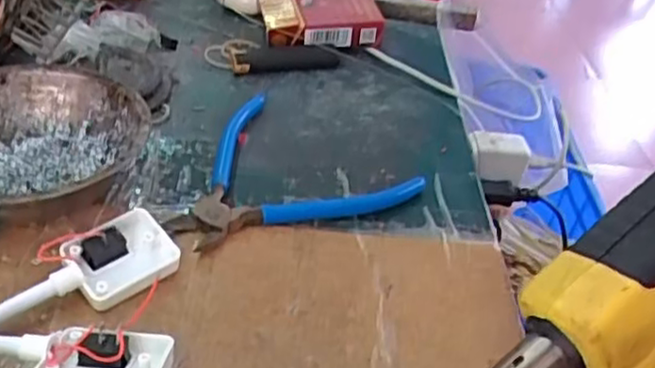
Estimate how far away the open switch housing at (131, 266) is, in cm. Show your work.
Opposite edges: (77, 288), (171, 237)
Real span across the view ~ 5.1 cm
Span in the image = sqrt((171 - 77)**2 + (288 - 237)**2) = 107 px
Focal length ~ 700 px
Distance = focal length * real span / span in the image = 700 * 5.1 / 107 = 33.4 cm
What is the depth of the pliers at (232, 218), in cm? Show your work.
Opposite edges: (237, 110), (411, 199)
Real span across the view ~ 11.6 cm
Span in the image = sqrt((411 - 237)**2 + (199 - 110)**2) = 195 px
Distance = focal length * real span / span in the image = 700 * 11.6 / 195 = 41.6 cm
